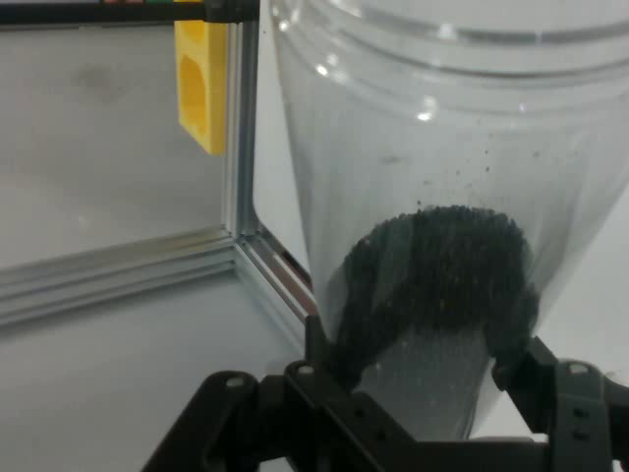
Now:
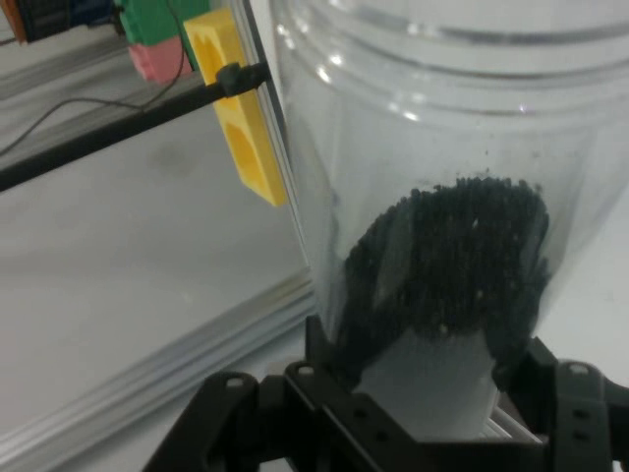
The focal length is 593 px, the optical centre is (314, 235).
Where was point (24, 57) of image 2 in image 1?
out of view
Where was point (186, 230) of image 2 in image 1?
[97, 157]
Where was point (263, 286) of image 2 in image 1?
[168, 234]
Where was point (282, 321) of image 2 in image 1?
[182, 271]
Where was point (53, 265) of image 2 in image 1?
out of view
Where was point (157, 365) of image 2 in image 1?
[37, 278]
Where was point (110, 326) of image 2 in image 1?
out of view
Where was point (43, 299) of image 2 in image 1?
out of view
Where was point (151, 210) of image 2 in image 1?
[64, 127]
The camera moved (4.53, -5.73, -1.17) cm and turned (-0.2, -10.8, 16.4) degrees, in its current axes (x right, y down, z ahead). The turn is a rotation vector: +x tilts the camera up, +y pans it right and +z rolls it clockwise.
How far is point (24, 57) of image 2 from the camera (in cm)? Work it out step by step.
Same point in image 1: out of view, so can't triangulate
Depth by eye ≈ 285.5 cm
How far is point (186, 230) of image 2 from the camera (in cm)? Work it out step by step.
Same point in image 1: (97, 157)
Lens distortion: small
Without the rotation = (97, 157) rotated by (0.2, 10.8, -16.4) degrees = (203, 205)
Shift in y = 205 - 230 = -25 px
Pixels from centre = 205 - 235 = -30 px
Depth = (focal length × move down - pixels from centre × move ahead) / shift = (593 × (-5.73) - (-30) × (-1.17)) / (-25) = (-3397.89 - 35.1) / (-25) = -3432.99 / (-25) = 137.3 cm
